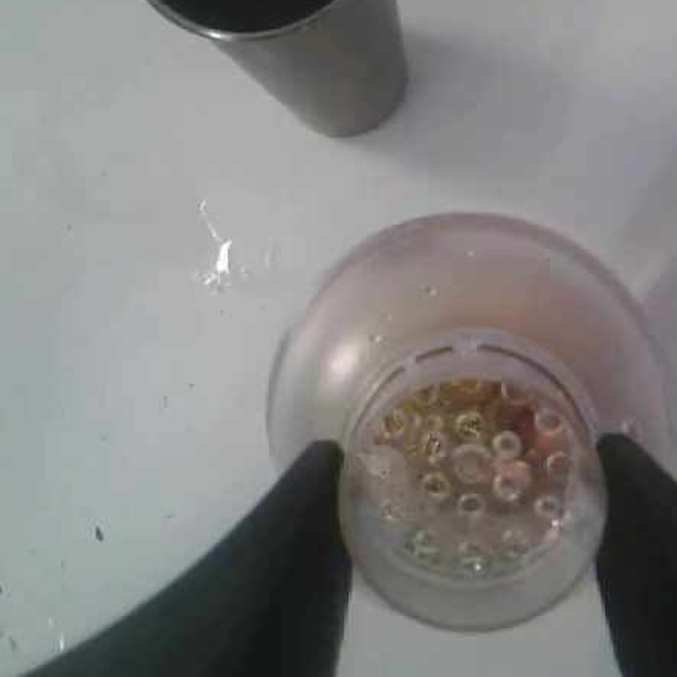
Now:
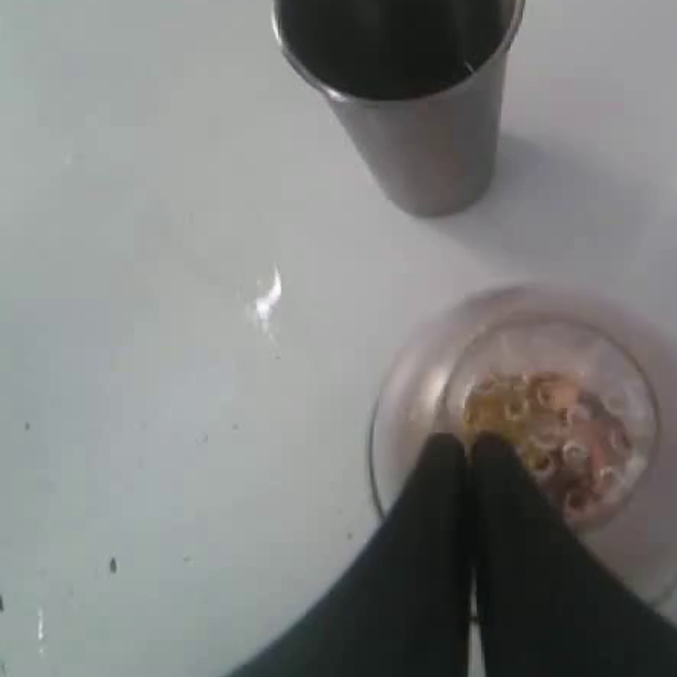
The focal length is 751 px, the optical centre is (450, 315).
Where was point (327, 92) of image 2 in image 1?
[207, 34]
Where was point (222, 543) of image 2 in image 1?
[200, 495]
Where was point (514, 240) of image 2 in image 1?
[439, 149]
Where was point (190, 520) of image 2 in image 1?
[165, 478]
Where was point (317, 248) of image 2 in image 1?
[240, 188]
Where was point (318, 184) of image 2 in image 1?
[229, 120]
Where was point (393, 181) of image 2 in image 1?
[302, 107]
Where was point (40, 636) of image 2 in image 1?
[46, 610]
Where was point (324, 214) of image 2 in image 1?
[241, 152]
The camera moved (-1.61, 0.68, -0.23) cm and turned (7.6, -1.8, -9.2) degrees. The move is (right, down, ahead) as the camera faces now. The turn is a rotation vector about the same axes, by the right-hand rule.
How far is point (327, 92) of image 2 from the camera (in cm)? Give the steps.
In image 1: (207, 34)
Lens distortion: small
With the camera's turn undone = (207, 34) rotated by (-7.6, 1.8, 9.2) degrees = (280, 113)
Shift in x = 280 - 327 = -47 px
Pixels from centre = 280 - 450 = -170 px
Depth = (focal length * move right - pixels from centre * move ahead) / shift = (751 * (-1.61) - (-170) * (-0.23)) / (-47) = (-1209.11 - 39.1) / (-47) = -1248.21 / (-47) = 26.6 cm
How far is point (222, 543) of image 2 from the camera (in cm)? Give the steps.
In image 1: (200, 495)
Lens distortion: small
With the camera's turn undone = (200, 495) rotated by (-7.6, 1.8, 9.2) degrees = (183, 559)
Shift in x = 183 - 222 = -39 px
Pixels from centre = 183 - 450 = -267 px
Depth = (focal length * move right - pixels from centre * move ahead) / shift = (751 * (-1.61) - (-267) * (-0.23)) / (-39) = (-1209.11 - 61.41) / (-39) = -1270.52 / (-39) = 32.6 cm
